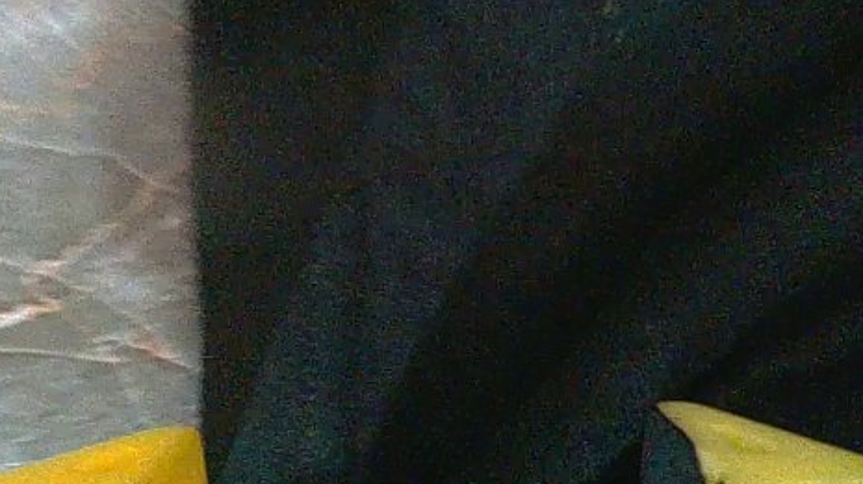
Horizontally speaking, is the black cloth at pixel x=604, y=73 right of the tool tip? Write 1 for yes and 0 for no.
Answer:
1
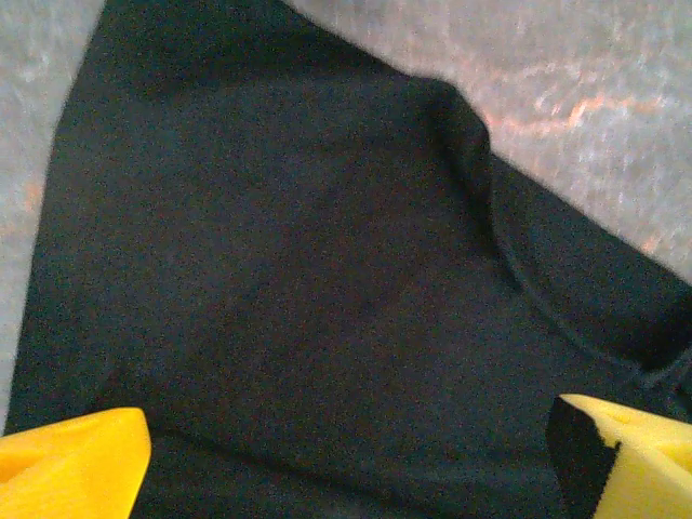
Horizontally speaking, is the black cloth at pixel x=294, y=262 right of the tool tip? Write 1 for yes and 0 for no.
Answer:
0
